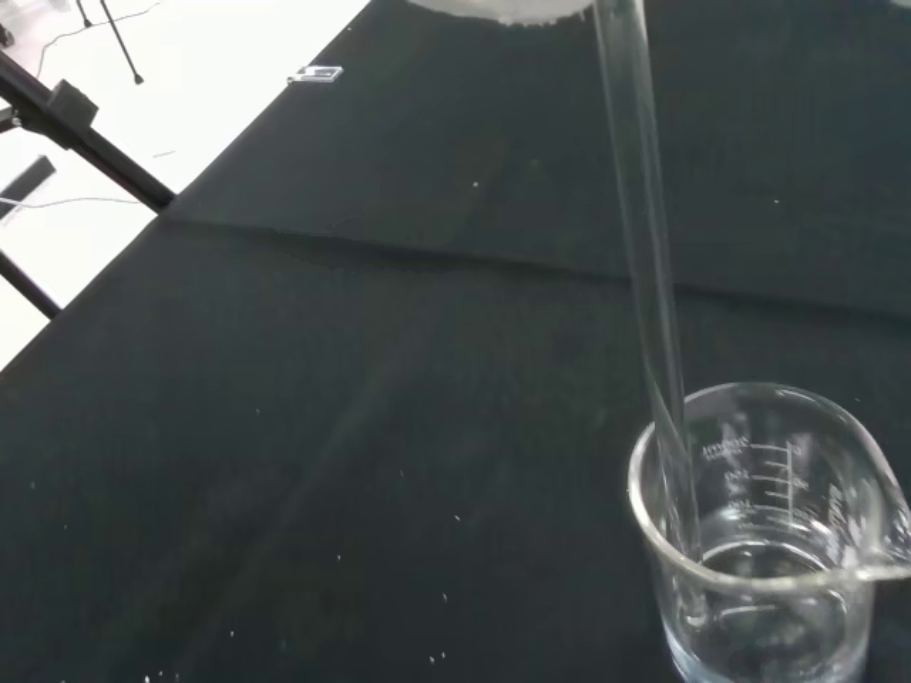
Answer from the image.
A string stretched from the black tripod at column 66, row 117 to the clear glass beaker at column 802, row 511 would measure 0.52 meters.
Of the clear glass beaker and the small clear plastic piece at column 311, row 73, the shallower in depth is the clear glass beaker.
